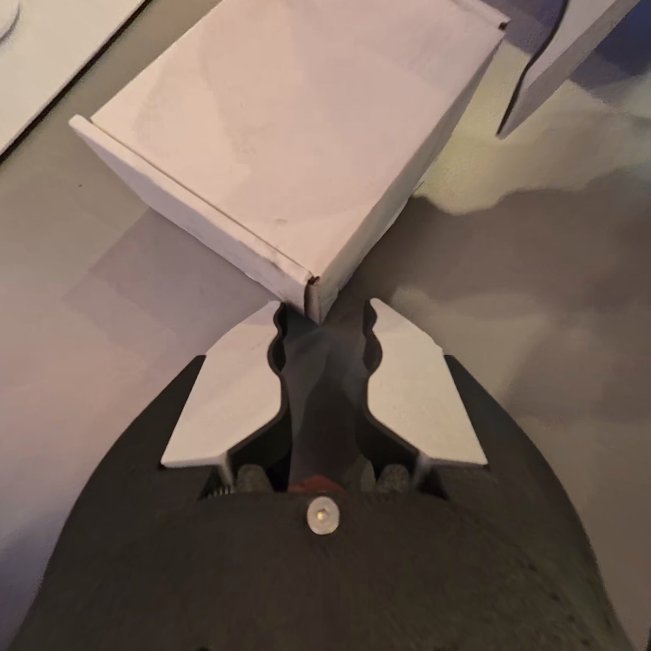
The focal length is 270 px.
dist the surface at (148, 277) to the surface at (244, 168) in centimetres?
8.4 cm
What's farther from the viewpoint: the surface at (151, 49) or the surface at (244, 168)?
The more distant is the surface at (151, 49).
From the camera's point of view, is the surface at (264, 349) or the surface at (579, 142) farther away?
The surface at (579, 142) is further away.
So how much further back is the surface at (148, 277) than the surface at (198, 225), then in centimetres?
Roughly 3.0 cm.
